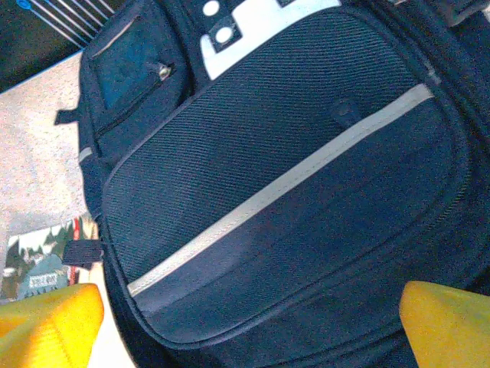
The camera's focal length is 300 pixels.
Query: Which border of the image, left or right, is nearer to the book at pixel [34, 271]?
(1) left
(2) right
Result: 1
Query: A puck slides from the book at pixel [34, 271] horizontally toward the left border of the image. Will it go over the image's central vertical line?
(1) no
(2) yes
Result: 1
